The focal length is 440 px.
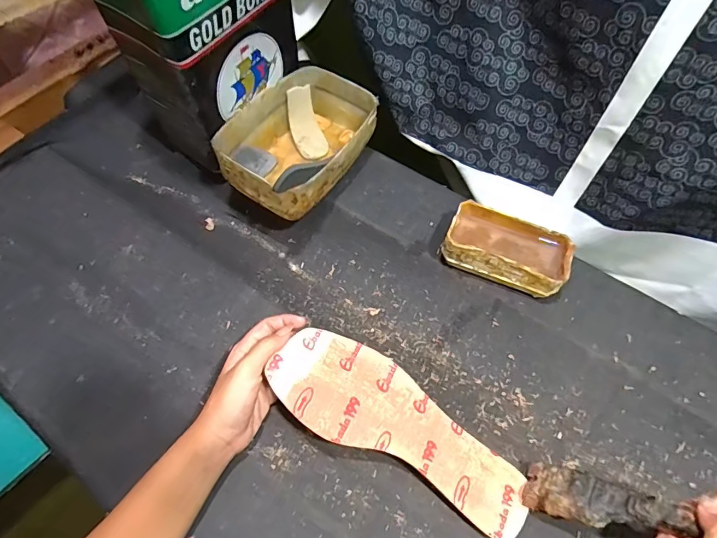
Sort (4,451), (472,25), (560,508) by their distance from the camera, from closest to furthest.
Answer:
1. (560,508)
2. (472,25)
3. (4,451)

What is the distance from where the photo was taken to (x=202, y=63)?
417 mm

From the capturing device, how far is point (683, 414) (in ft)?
1.381

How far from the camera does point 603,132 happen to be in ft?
1.648

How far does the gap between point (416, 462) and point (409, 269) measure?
0.207 meters

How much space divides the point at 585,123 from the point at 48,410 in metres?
0.630

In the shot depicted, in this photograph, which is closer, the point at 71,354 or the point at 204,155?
the point at 71,354

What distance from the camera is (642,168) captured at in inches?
19.65

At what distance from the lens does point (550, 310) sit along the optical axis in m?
0.461

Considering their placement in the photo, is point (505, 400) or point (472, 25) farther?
point (472, 25)

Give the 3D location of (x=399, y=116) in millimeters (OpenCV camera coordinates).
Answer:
(58, -214, 615)

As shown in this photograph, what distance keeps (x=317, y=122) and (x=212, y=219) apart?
0.592ft

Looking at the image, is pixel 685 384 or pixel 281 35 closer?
pixel 685 384

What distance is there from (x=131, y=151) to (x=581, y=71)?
55.6cm

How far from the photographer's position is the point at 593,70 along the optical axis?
0.470 m

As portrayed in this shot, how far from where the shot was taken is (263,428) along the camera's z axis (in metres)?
0.399

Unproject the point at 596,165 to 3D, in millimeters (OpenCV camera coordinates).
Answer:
(289, -125, 533)

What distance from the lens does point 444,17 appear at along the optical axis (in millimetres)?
540

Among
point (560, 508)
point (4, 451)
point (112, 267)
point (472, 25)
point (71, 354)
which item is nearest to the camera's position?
point (560, 508)

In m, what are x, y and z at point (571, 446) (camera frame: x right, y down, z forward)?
(0.204, 0.170, 0.420)

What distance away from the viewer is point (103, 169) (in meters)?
0.553

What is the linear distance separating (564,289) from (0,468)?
0.769 meters

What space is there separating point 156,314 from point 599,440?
45.7cm
